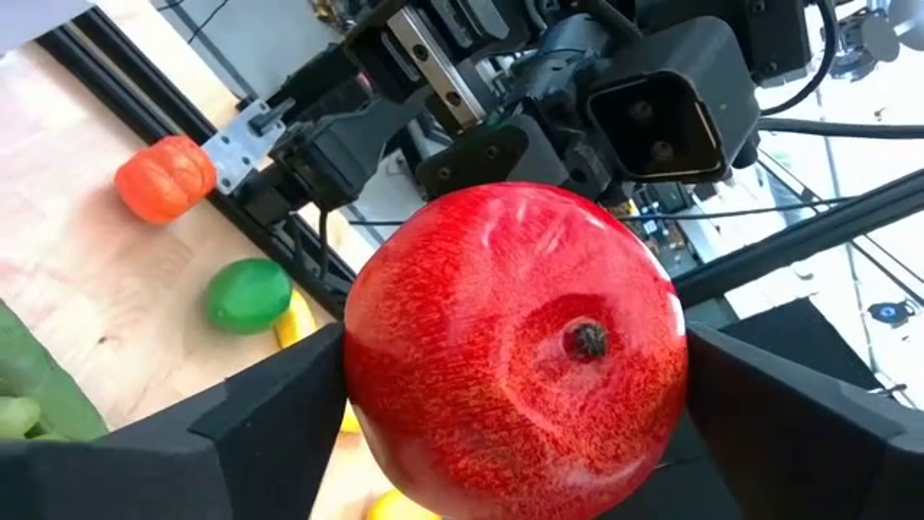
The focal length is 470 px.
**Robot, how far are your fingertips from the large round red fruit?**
30 millimetres

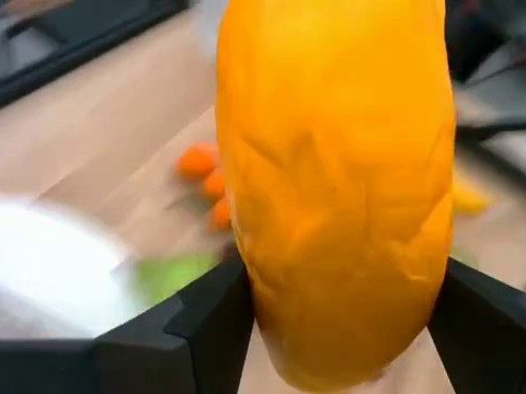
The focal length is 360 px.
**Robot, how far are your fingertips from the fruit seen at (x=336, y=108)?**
57 millimetres

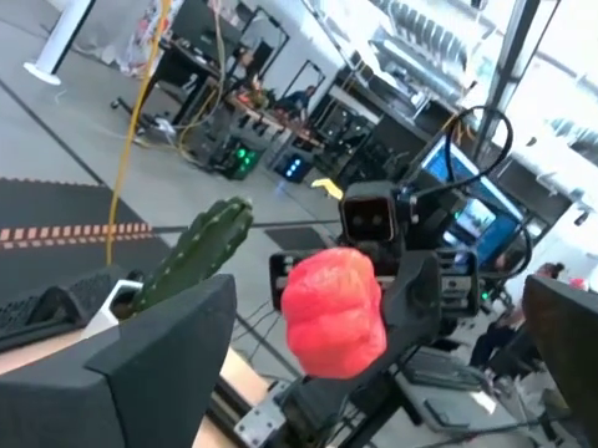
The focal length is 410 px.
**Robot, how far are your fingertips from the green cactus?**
417 millimetres

